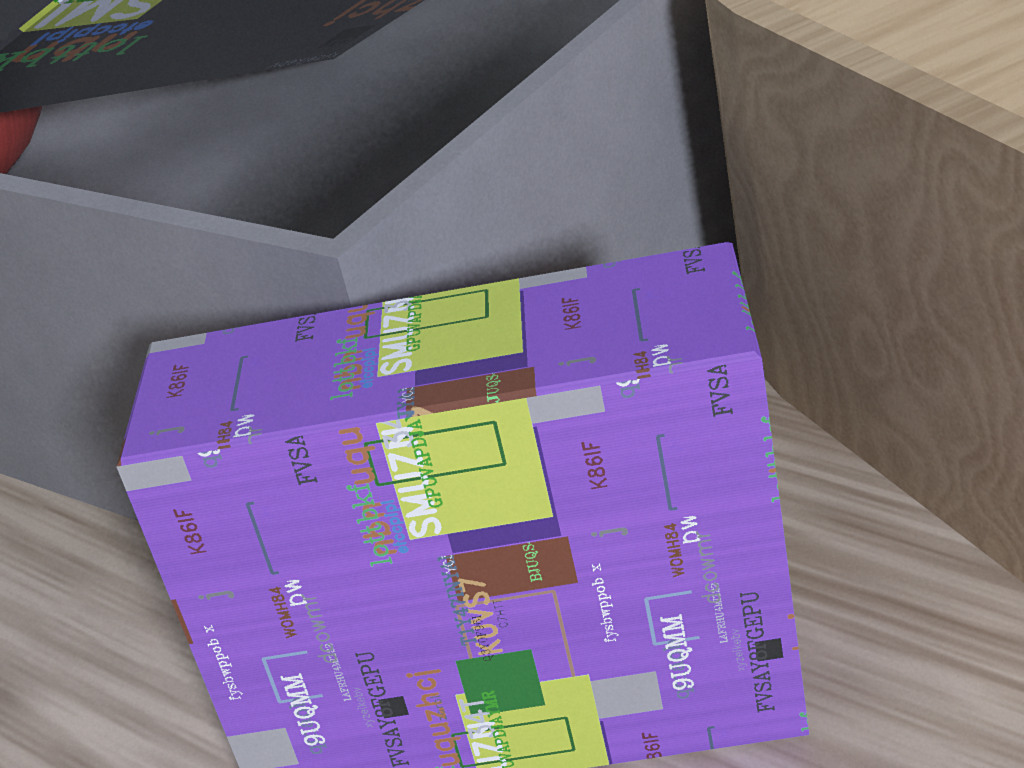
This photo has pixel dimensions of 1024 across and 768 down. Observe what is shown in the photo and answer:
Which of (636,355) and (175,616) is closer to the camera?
(636,355)

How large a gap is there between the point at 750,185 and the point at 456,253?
0.199 ft

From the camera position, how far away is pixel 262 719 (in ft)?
0.830

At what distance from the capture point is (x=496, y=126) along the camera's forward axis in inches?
10.93

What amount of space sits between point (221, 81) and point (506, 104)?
0.764 ft

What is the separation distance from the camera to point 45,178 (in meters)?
0.464

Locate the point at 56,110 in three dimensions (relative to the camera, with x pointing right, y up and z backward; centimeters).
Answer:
(-13.4, 8.0, -50.1)

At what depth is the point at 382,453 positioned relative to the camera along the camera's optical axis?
8.87 inches

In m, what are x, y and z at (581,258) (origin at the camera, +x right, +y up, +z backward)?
(0.013, 0.023, -0.307)

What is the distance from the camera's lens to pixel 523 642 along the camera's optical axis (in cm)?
24.5

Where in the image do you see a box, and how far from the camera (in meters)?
(479,523), 0.232 meters

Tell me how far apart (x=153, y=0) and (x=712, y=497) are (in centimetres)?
19.5

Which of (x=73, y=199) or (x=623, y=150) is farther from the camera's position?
(x=623, y=150)

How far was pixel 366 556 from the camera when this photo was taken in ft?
0.772

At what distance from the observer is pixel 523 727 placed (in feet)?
0.838

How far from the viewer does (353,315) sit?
0.799 feet

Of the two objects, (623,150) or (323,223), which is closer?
(623,150)

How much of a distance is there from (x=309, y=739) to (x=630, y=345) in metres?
0.081
